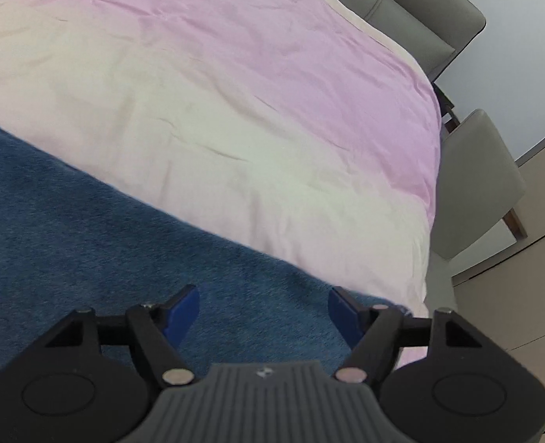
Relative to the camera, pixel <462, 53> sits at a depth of 28.4 inches.
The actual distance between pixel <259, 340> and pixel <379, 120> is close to 14.9 inches.
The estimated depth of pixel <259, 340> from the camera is 7.6 inches.
